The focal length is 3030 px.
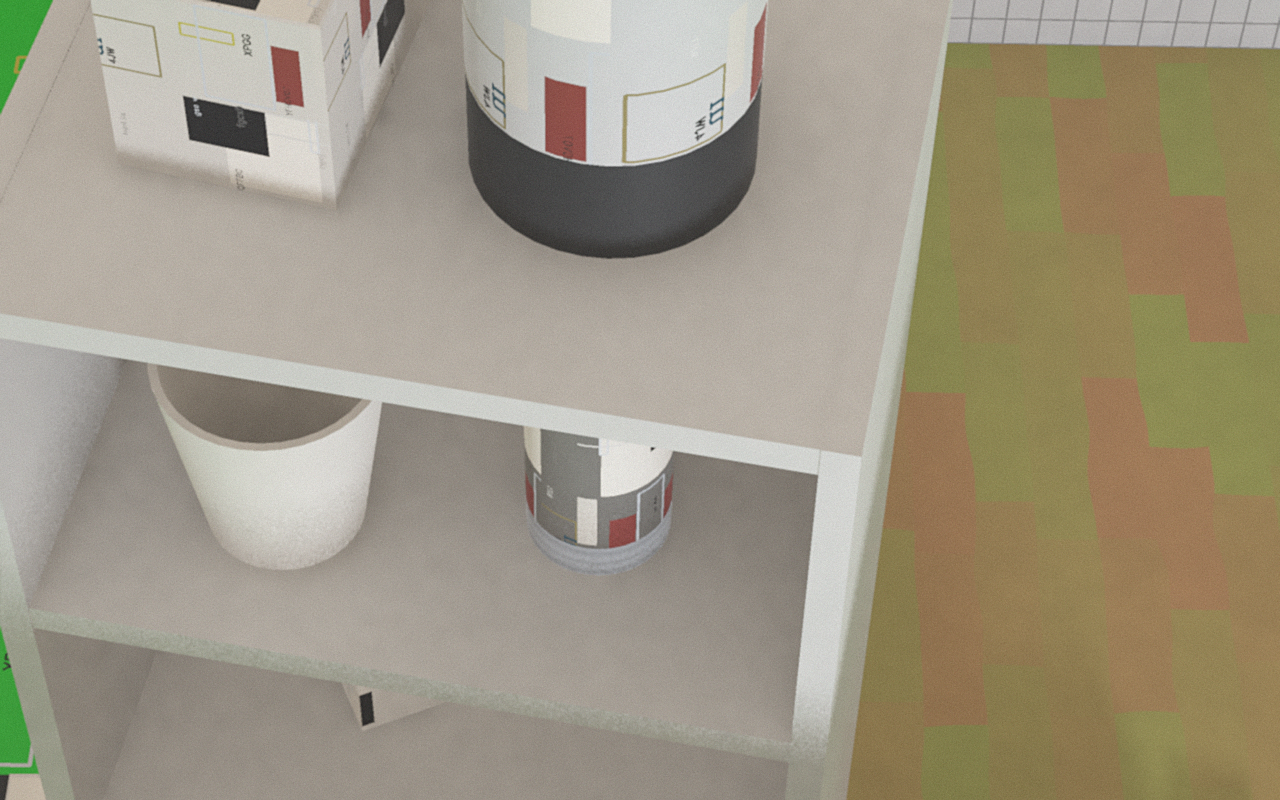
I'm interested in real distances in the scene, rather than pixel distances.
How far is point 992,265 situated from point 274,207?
88.1cm

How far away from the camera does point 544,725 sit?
1.153 m

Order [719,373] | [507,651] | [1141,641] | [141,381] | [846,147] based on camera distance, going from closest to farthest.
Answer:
[719,373], [846,147], [507,651], [141,381], [1141,641]

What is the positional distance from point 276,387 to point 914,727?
0.600 meters

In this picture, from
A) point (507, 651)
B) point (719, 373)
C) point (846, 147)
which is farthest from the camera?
point (507, 651)

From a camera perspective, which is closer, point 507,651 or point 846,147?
point 846,147

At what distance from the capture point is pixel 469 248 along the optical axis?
2.936 feet

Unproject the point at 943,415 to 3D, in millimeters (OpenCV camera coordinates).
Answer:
(166, 9, 1659)

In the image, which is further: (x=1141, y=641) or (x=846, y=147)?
(x=1141, y=641)

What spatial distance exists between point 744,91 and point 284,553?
0.241 metres

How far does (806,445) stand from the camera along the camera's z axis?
33.49 inches

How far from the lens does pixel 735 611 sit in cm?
100.1

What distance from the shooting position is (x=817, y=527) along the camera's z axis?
0.877 m

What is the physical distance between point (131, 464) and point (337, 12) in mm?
238

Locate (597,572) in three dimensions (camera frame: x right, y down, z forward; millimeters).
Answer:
(-14, 57, 1008)

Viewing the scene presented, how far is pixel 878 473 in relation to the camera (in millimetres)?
1040

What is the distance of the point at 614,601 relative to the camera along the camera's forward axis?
1003mm

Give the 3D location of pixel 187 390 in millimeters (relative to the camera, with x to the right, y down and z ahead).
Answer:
(-148, -3, 991)

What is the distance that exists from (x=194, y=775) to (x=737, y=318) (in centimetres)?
36.2

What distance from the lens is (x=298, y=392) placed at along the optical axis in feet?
3.349

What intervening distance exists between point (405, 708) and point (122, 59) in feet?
1.160

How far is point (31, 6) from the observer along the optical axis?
9.815ft

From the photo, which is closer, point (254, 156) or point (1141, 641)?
point (254, 156)
